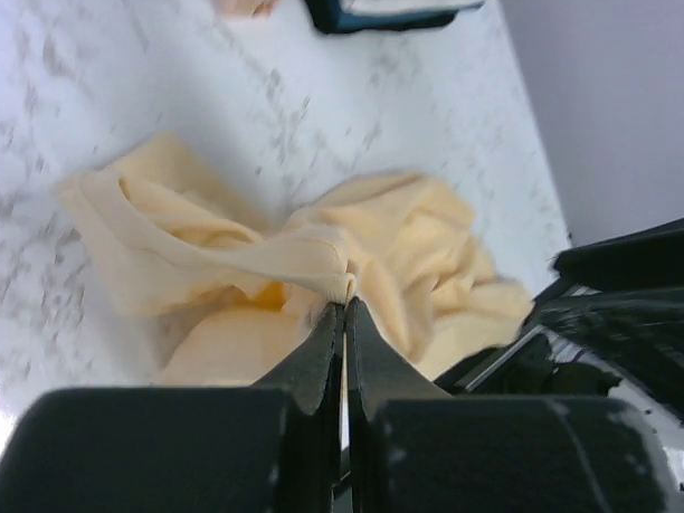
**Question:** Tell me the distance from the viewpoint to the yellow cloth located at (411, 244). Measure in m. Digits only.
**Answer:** 0.499

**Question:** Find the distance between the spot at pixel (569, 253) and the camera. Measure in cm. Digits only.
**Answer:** 21.5

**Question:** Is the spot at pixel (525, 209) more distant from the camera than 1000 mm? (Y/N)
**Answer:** N

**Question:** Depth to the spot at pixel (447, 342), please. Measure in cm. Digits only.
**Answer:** 48.7

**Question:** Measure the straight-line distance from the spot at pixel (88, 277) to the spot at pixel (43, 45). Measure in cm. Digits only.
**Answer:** 18.4

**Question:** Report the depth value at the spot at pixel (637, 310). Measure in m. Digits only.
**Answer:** 0.165

